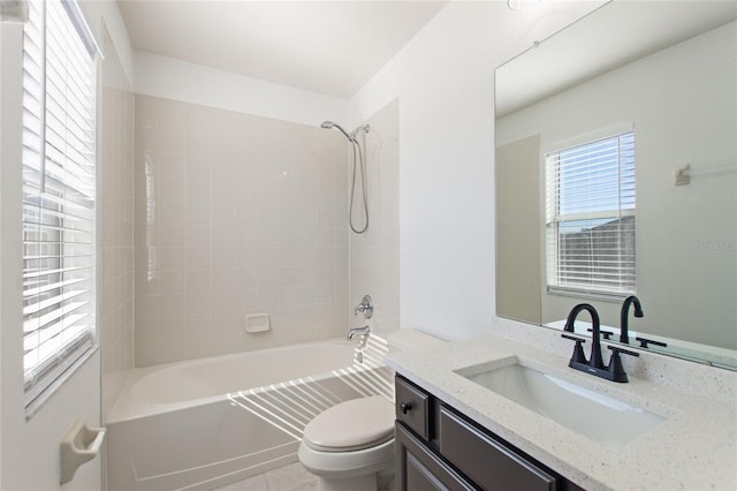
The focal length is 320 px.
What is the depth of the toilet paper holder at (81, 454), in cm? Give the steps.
Edge pixels: (84, 422), (61, 485)
True span: about 20.8 cm
Span in pixels = sqrt((84 - 61)^2 + (485 - 422)^2) = 67 px
Depth = focal length * true span / span in pixels = 320 * 20.8 / 67 = 99.3 cm
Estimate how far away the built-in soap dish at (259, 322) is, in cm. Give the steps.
Edge pixels: (244, 323), (270, 323)
True span: about 20.5 cm
Span in pixels = 270 - 244 = 26 px
Depth = focal length * true span / span in pixels = 320 * 20.5 / 26 = 252.3 cm
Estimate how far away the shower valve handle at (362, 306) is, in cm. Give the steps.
Edge pixels: (366, 294), (366, 319)
True span: about 20.3 cm
Span in pixels = 319 - 294 = 25 px
Depth = focal length * true span / span in pixels = 320 * 20.3 / 25 = 259.8 cm
